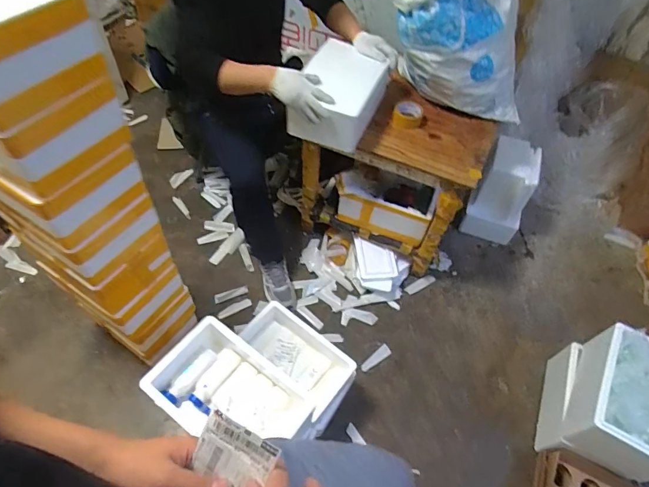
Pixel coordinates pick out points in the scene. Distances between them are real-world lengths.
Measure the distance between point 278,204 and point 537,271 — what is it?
112.4cm

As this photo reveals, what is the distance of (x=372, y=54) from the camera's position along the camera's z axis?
121.9cm

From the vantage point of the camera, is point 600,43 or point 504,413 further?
point 600,43

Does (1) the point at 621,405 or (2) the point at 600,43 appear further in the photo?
(2) the point at 600,43

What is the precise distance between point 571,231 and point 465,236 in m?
0.469

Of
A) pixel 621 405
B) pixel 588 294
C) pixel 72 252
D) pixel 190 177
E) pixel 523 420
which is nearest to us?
pixel 72 252

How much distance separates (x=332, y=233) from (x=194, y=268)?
580 millimetres

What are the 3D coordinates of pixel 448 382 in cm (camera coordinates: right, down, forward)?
(43.3, 48.5, 143.5)

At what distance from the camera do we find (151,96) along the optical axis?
2.119 metres

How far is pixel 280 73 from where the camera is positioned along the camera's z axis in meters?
1.089

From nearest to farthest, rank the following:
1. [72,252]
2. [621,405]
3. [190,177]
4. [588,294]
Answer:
1. [72,252]
2. [621,405]
3. [588,294]
4. [190,177]

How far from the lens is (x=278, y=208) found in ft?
5.826

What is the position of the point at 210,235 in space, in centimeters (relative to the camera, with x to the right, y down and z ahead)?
(-47.8, -3.3, 170.5)

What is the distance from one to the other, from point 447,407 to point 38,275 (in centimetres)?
158.8

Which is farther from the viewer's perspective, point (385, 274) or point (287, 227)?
point (287, 227)

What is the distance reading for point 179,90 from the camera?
1.433 m

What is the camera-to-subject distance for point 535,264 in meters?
1.720

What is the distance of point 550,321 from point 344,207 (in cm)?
87.7

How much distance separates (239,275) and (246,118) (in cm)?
61.1

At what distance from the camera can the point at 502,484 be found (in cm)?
123.3

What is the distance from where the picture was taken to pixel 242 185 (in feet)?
5.656

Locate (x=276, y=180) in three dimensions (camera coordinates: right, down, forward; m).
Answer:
(-0.227, -0.295, 1.932)

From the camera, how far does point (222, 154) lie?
1.658 metres
